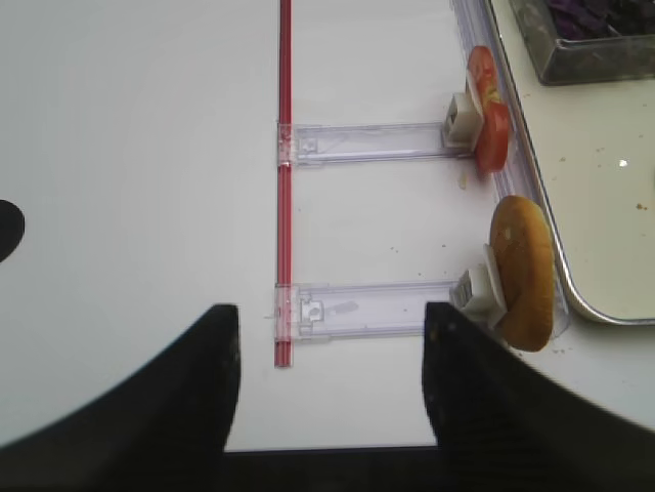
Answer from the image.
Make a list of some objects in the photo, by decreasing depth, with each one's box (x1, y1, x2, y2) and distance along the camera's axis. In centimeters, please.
gray plastic container: [511, 0, 655, 85]; 40.2 cm
beige tray: [487, 0, 655, 324]; 39.2 cm
black round object: [0, 200, 25, 262]; 37.8 cm
red strip: [274, 0, 292, 367]; 32.5 cm
brown oval sponge: [490, 196, 554, 352]; 26.8 cm

